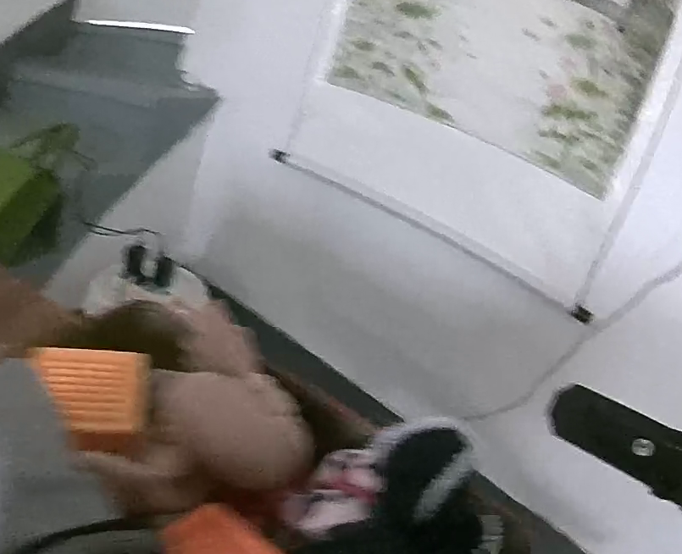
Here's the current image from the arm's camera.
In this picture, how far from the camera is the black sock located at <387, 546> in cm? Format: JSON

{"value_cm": 13.8}

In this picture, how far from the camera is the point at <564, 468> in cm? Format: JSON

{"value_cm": 99.5}

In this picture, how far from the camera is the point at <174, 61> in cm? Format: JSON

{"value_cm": 144.6}

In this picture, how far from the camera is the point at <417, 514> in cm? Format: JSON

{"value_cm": 14.6}

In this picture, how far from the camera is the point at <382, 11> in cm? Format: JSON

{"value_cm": 103.8}

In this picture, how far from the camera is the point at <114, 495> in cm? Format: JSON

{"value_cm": 15.1}

